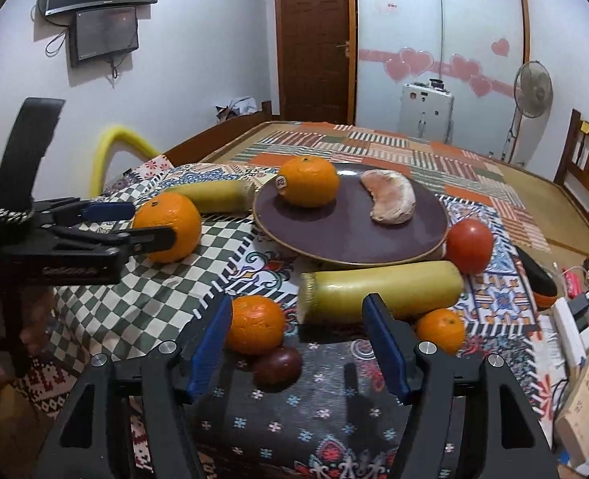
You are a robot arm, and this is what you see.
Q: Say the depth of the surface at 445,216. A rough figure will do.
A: Roughly 0.21 meters from the viewpoint.
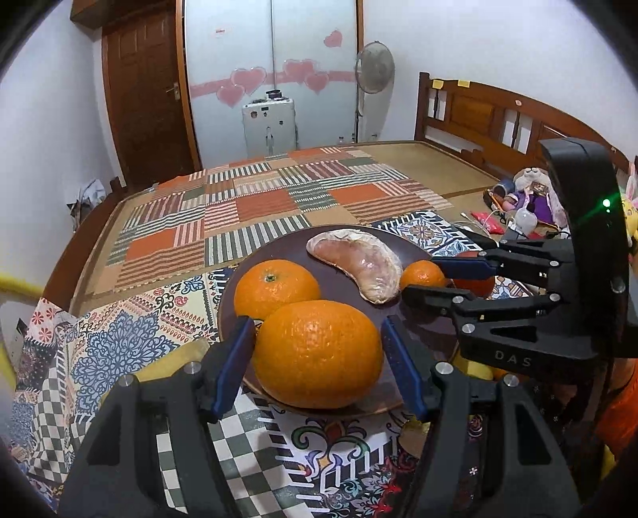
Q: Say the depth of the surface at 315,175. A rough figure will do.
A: Roughly 0.92 meters from the viewpoint.
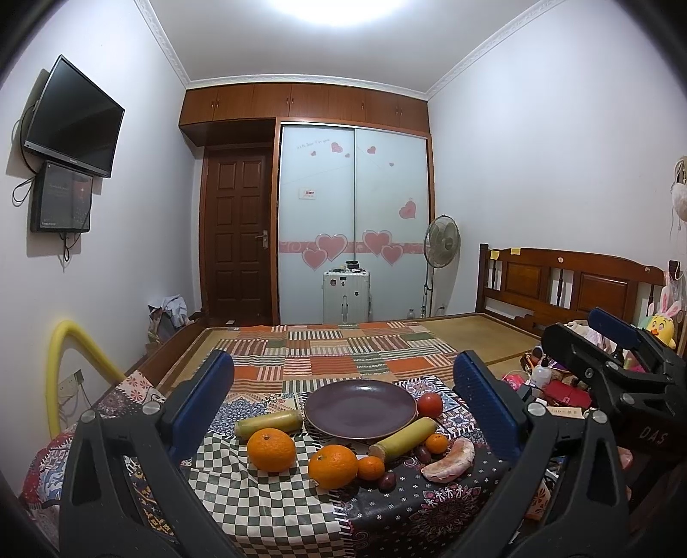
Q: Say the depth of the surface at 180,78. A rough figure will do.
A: Roughly 1.59 meters from the viewpoint.
